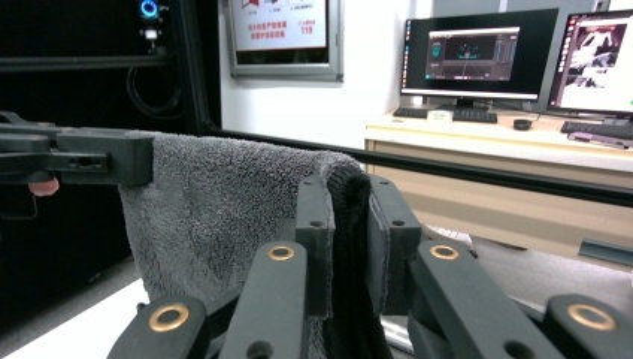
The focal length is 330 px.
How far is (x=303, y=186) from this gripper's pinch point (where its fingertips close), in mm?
20

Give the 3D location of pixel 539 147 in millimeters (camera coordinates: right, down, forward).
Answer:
(746, -106, 1073)

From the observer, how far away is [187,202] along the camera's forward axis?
16.3 centimetres

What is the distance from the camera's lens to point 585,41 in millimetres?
1217

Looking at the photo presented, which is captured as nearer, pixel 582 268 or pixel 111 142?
pixel 111 142

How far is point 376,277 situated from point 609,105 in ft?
5.309

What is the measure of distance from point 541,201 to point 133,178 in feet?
4.429

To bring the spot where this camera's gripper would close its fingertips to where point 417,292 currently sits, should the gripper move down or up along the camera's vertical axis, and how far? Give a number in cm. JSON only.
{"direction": "down", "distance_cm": 1.9}

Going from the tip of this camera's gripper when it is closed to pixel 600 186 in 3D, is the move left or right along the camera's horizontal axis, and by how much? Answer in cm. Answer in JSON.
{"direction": "right", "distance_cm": 68.2}

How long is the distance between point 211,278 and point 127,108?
147.4 centimetres

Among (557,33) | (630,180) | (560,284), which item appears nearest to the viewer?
(630,180)

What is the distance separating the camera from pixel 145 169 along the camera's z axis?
0.165 meters

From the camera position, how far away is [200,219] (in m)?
0.160

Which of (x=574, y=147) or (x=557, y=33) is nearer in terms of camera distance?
(x=574, y=147)

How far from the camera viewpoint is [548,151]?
105.1cm

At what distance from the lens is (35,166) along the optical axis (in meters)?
0.142

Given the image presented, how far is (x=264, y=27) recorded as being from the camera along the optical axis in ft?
4.868

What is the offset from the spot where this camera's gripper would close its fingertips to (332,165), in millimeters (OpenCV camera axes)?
(-4, -11, -15)

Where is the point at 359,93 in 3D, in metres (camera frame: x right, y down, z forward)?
(0.184, -0.364, 1.381)

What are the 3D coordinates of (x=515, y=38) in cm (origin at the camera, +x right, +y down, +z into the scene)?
(84.7, -59.7, 136.4)

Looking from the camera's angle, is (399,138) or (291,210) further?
(399,138)

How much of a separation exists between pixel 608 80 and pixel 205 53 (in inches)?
63.11

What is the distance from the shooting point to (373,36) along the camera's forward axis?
4.660ft

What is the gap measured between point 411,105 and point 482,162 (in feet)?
2.175

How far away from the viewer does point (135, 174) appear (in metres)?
0.161

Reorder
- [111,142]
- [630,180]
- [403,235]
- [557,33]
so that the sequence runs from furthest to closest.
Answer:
[557,33], [630,180], [111,142], [403,235]

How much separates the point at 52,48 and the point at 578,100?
1.962m
